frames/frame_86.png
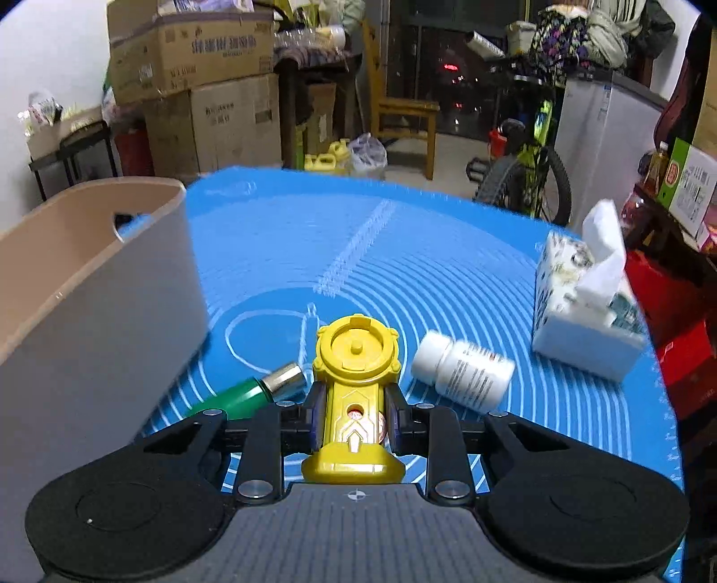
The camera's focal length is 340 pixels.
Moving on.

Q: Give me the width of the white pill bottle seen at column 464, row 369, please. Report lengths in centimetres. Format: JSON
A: {"value_cm": 3.9}
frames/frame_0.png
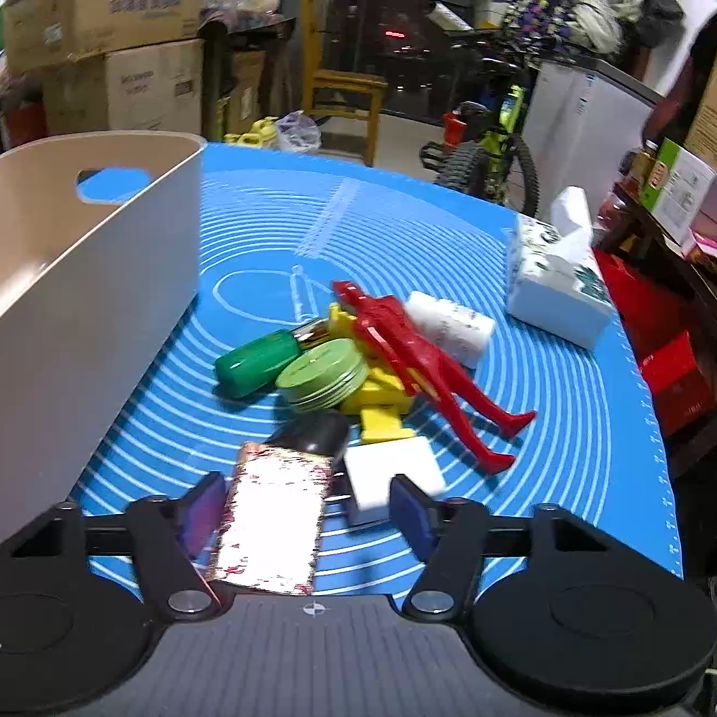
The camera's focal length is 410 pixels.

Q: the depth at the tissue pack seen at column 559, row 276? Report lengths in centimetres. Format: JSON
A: {"value_cm": 29.5}
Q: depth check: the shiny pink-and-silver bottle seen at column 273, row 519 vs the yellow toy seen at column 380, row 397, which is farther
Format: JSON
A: {"value": "yellow toy"}
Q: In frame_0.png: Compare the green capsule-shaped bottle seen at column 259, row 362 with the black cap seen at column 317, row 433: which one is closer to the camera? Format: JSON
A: {"value": "black cap"}
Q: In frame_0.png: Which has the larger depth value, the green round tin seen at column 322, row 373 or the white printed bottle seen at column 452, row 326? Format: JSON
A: {"value": "white printed bottle"}
